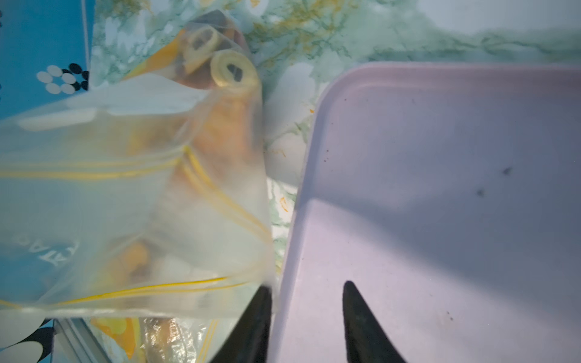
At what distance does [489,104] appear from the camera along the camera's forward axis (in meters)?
0.109

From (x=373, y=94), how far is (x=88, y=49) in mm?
550

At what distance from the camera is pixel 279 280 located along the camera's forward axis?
0.540 ft

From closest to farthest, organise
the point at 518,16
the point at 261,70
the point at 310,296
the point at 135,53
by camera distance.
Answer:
1. the point at 518,16
2. the point at 310,296
3. the point at 261,70
4. the point at 135,53

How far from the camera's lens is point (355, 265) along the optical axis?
139 mm

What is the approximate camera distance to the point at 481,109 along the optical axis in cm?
11.0

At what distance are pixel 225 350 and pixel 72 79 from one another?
0.574 meters

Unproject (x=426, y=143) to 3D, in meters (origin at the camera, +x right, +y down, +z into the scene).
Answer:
(0.075, -0.019, 0.121)

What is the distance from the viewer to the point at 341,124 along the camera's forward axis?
145 mm

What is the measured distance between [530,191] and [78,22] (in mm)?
657

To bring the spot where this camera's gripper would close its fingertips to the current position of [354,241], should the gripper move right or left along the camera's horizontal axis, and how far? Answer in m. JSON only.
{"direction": "right", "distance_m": 0.036}

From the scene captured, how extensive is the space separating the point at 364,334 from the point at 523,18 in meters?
0.160

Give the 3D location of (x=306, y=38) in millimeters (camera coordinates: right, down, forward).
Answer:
(4, -102, 160)

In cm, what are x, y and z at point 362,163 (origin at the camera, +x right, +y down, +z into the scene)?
(4.1, -0.9, 13.8)

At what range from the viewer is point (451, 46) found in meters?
0.118

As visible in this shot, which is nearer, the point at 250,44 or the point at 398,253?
the point at 398,253

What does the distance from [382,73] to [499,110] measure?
0.064 meters

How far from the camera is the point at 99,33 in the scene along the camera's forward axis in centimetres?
34.6

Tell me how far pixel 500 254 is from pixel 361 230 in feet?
0.233

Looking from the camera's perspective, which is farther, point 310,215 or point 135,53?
point 135,53

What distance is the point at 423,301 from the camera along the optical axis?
0.121 meters

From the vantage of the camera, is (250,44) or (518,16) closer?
(518,16)

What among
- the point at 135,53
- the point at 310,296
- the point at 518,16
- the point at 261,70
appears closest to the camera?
the point at 518,16

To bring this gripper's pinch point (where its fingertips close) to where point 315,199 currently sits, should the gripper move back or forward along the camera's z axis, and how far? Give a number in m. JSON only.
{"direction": "forward", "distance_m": 0.057}

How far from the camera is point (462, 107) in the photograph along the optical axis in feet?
0.374

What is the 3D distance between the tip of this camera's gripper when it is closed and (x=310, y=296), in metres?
0.067

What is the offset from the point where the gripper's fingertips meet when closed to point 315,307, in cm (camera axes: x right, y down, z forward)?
(1.0, 4.0, 5.6)
